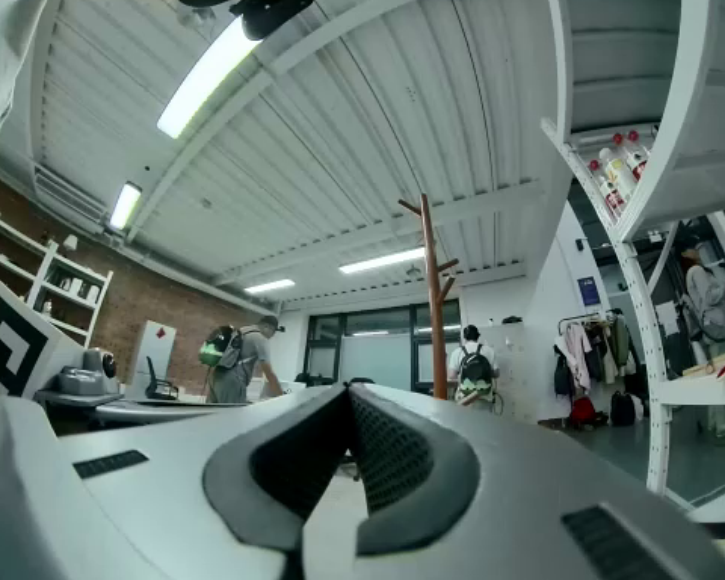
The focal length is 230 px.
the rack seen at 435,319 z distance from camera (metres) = 0.6
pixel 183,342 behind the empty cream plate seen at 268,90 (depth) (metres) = No empty cream plate in view.
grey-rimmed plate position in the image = Grey-rimmed plate not found.
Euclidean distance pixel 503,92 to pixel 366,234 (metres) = 2.0
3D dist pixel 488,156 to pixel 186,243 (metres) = 4.4
